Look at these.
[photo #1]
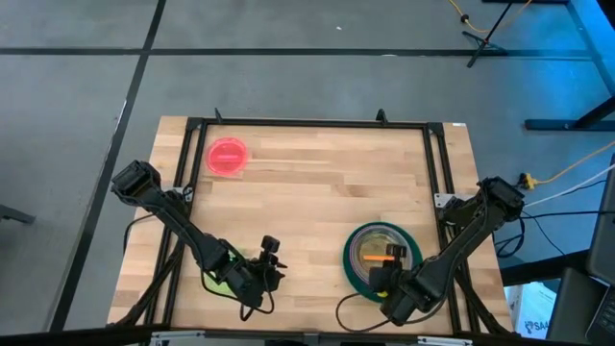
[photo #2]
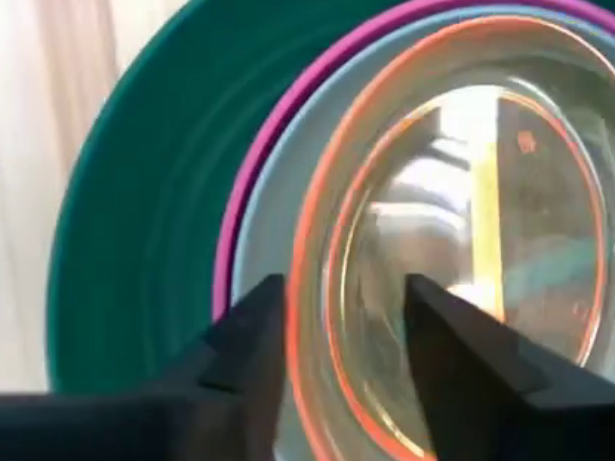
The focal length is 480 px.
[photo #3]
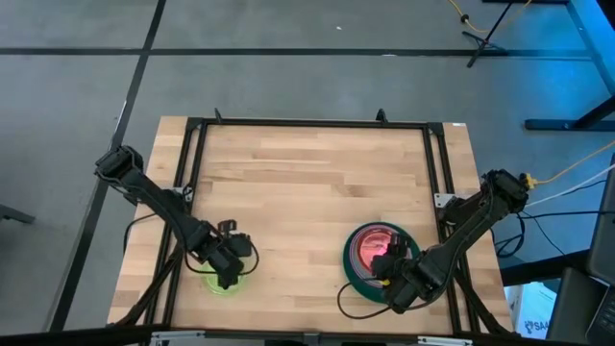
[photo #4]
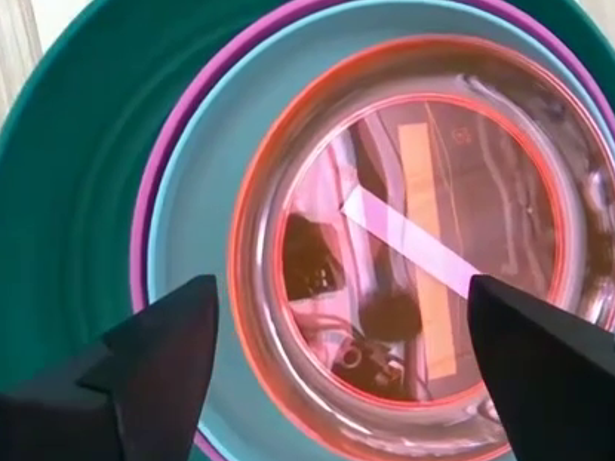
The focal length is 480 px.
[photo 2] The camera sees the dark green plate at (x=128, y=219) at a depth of 131 mm.
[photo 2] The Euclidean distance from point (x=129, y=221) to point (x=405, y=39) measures 93 mm.
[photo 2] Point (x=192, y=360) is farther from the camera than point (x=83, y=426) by 31 mm.
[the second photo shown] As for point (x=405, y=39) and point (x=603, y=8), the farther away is point (x=603, y=8).
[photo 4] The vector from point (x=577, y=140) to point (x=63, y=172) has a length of 179 mm.
